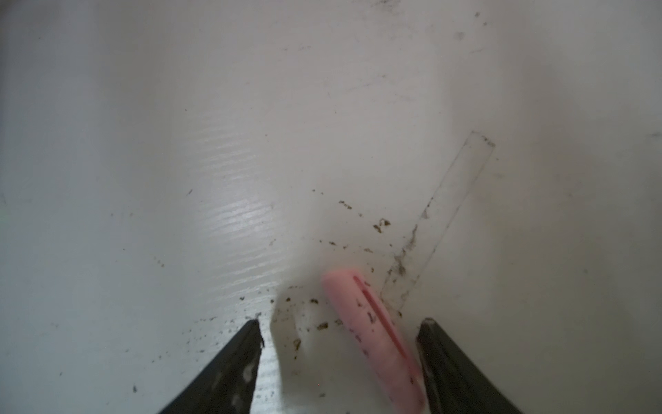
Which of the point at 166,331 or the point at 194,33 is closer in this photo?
the point at 166,331

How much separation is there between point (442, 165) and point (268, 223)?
0.086 metres

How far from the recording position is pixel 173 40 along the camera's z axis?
0.135m

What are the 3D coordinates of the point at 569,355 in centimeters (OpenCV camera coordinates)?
(9.1, 5.8, 9.2)

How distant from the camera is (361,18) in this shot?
0.123 metres

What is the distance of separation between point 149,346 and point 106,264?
0.046 m

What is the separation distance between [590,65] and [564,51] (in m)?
0.013

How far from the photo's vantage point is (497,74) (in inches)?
4.38

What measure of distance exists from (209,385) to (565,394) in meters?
0.130

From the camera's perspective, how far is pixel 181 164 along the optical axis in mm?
122

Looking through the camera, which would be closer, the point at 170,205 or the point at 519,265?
the point at 519,265

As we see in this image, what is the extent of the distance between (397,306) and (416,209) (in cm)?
4.1

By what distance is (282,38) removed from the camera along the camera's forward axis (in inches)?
4.97

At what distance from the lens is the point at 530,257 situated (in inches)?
3.87

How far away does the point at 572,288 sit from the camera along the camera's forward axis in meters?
0.095

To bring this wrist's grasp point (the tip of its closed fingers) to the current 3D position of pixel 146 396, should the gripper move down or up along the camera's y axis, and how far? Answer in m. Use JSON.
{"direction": "down", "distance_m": 0.034}

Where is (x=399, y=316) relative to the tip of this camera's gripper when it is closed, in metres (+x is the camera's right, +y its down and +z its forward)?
(0.027, -0.003, 0.007)

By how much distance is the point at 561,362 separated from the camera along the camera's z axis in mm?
92

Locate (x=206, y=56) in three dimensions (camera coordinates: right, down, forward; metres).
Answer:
(-0.075, -0.076, 0.130)

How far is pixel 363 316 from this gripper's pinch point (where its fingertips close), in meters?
0.013

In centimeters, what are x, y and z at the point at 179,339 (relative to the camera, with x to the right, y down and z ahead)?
(-7.6, 6.1, 10.9)

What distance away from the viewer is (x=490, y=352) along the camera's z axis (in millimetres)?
95

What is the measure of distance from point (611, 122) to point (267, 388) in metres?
0.188

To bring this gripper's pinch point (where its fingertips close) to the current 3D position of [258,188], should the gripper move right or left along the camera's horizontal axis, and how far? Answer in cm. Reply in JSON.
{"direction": "left", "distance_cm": 3.9}
